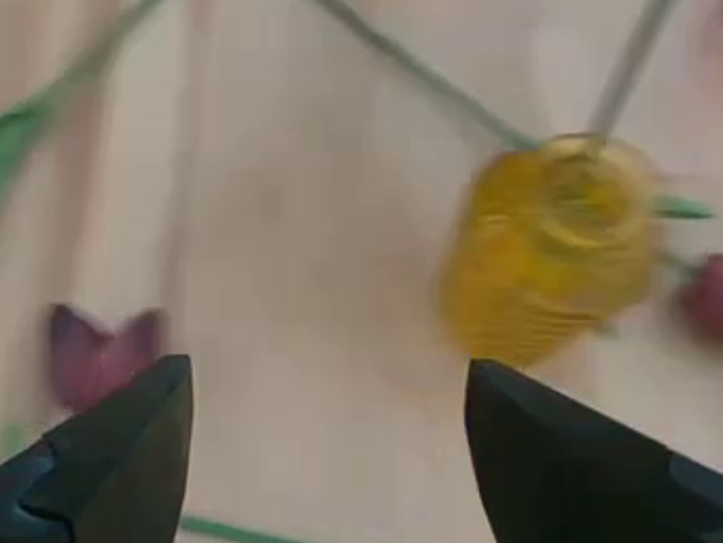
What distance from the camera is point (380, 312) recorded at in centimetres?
31.8

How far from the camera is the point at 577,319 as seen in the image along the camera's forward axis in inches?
10.13

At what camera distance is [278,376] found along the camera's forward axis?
297mm

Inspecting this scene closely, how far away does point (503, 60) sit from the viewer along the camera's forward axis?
0.399m

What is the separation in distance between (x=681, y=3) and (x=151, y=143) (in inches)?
12.93

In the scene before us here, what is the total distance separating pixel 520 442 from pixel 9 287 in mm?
274

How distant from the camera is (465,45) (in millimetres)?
401

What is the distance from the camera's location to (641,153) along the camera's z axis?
381mm

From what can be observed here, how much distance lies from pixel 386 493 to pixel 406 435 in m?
0.025

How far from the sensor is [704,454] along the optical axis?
31.0 cm

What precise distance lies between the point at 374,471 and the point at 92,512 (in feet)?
0.776

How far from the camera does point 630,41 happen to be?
0.418m

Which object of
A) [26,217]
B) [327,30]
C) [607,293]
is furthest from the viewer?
[327,30]

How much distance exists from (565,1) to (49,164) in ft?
1.029

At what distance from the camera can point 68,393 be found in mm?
253

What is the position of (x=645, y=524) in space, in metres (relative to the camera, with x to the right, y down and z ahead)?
(0.026, 0.024, 0.068)

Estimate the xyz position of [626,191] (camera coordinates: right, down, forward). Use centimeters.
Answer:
(8.8, -2.7, 24.4)

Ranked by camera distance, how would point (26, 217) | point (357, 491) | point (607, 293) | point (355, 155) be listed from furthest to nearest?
point (355, 155) > point (26, 217) > point (357, 491) > point (607, 293)

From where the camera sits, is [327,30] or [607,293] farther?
[327,30]

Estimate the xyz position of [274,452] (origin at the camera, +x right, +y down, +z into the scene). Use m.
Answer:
(-0.037, 0.075, 0.282)

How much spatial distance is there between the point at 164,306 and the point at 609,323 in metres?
0.204

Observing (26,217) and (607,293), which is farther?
(26,217)
